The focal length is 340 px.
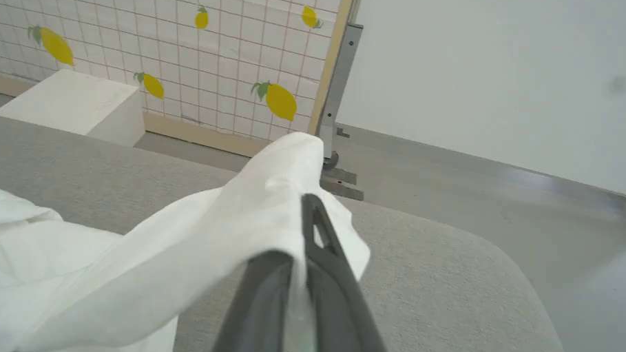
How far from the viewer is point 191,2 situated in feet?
2.301

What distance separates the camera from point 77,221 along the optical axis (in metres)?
0.280

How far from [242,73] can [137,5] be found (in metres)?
0.275

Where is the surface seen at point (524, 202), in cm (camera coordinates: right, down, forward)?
(65.2, 8.4, 109.3)

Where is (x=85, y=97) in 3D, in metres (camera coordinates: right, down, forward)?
(-0.560, -0.193, 0.778)

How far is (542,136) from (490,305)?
0.852m

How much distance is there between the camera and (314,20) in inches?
27.58

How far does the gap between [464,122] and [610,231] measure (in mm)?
574

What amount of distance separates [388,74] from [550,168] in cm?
59.1

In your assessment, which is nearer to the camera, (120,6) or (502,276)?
(502,276)

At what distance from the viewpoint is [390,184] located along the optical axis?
3.371ft

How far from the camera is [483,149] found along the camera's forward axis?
41.59 inches

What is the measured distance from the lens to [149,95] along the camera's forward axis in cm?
86.8

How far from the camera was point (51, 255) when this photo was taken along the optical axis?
0.740 feet

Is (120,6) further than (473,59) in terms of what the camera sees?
No

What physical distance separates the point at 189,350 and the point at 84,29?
2.821 feet

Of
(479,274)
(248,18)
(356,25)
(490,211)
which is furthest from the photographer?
(490,211)

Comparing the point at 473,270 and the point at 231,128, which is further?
the point at 231,128

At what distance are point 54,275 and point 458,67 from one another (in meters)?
0.950

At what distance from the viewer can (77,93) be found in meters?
0.784

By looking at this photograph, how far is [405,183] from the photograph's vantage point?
3.439ft

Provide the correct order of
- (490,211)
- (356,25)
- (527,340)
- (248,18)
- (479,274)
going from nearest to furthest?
(527,340), (479,274), (248,18), (356,25), (490,211)

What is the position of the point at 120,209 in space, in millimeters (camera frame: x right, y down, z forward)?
(-180, 32, 303)
